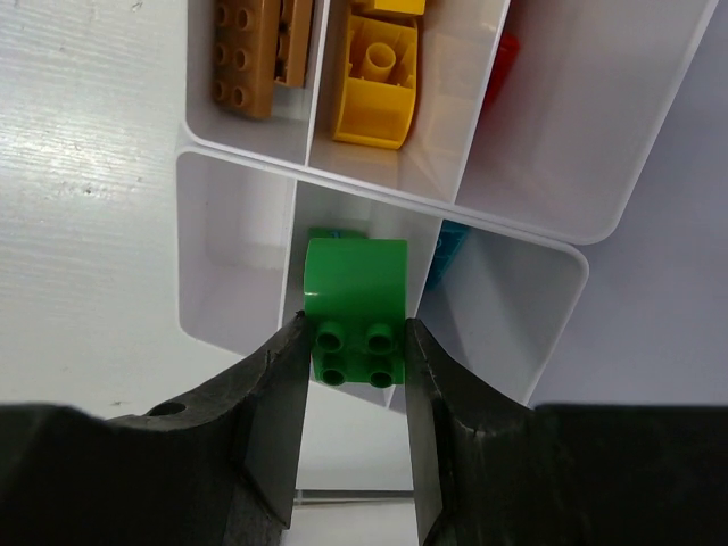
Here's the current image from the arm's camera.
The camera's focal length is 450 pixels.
| more distant: the tray seen at (228, 250) or the green brick seen at (355, 279) | the tray |
| sensor-to-pixel (490, 400) distance | 3 inches |
| estimated 3D distance, the tray seen at (228, 250) to the green brick seen at (355, 279) | 6 inches |
| nearer item, pixel (460, 267) vs pixel (404, 93) | pixel (404, 93) |
| camera-nearest of pixel (106, 408) and pixel (436, 75) | pixel (436, 75) |
| pixel (561, 58) camera depth | 7 inches |
| range to pixel (189, 180) | 8 inches |
